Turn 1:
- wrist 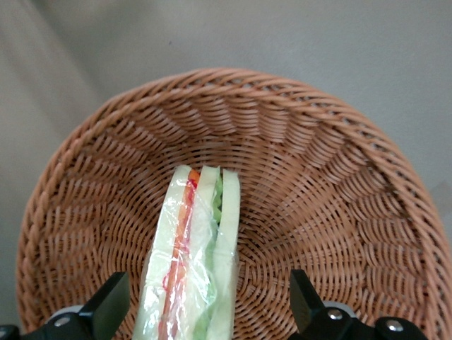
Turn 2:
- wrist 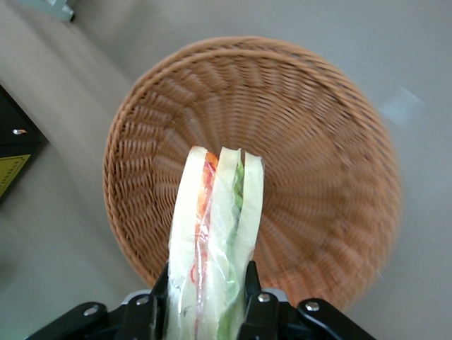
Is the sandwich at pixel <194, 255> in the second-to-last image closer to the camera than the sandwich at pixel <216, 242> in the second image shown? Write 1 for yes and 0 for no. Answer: 0
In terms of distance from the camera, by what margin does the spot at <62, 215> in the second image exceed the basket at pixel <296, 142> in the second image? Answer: 11.7 centimeters
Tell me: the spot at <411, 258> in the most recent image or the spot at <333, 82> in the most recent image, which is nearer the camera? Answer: the spot at <333, 82> in the most recent image
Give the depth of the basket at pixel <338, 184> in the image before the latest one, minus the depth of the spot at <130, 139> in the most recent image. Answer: -9.3 centimeters
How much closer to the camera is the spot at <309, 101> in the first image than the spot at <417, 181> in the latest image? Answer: 10.5 centimeters
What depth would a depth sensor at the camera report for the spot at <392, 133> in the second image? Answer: 27.2 centimeters
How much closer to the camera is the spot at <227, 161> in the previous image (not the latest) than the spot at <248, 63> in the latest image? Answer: 3.4 centimeters
